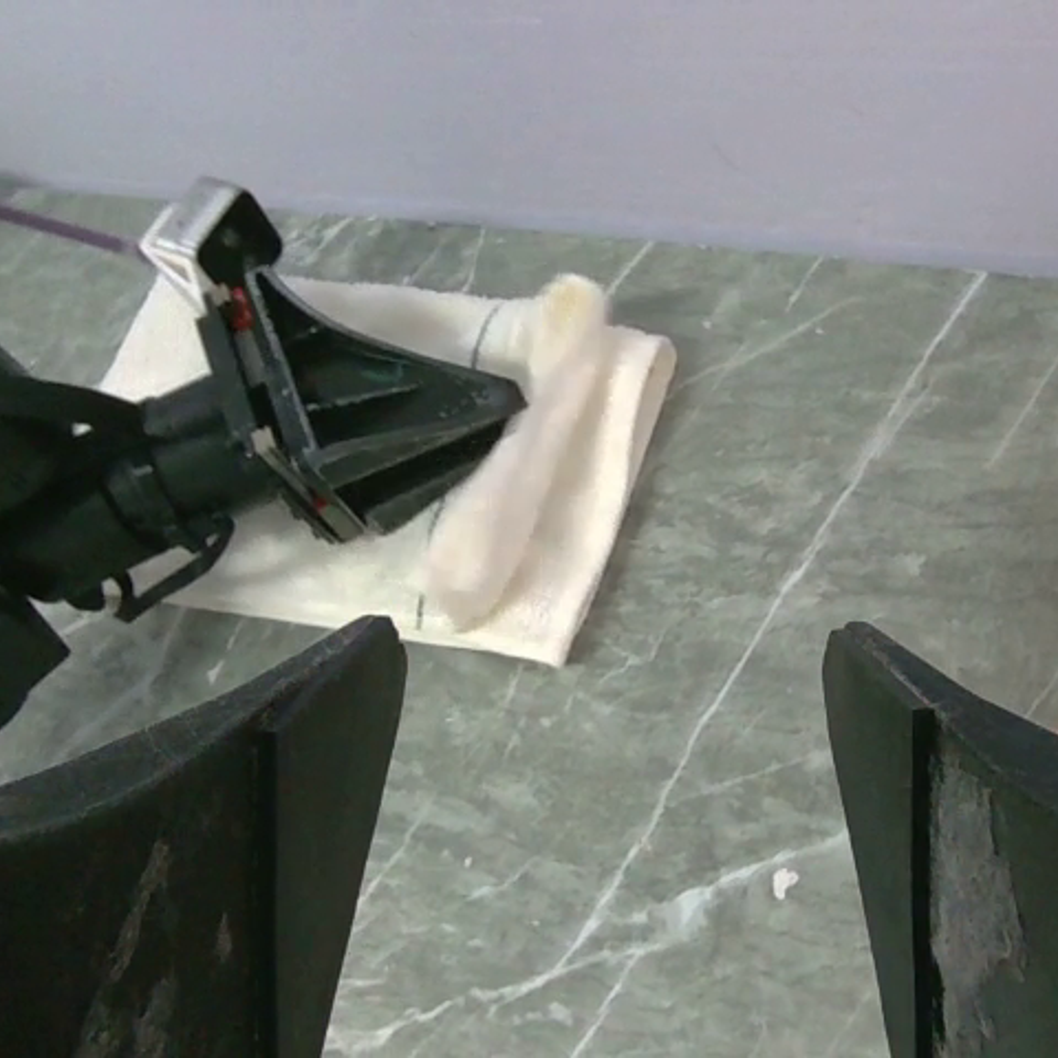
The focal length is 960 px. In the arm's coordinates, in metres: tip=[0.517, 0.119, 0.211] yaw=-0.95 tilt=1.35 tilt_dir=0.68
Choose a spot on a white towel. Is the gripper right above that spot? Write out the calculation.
White towel: pixel (477, 594)
Spot straight below the gripper: (789, 843)
Error right in the image ≈ -0.105 m
Error up in the image ≈ 0.087 m
Image right, in the arm's axes = (cos(yaw), sin(yaw)) = (cos(-0.95), sin(-0.95)) = (0.582, -0.813)
Image up, in the arm's axes = (-sin(yaw), cos(yaw)) = (0.813, 0.582)
Move = error right × image right + error up × image up = -0.105 × (0.582, -0.813) + 0.087 × (0.813, 0.582) = (0.010, 0.136) m
New position = tip + move = (0.517, 0.119) + (0.010, 0.136) = (0.527, 0.255) m
Length of the move = √(0.010² + 0.136²) = 0.136 m
Lined up (within 0.02 m)? 0.136 ≥ 0.02, so no
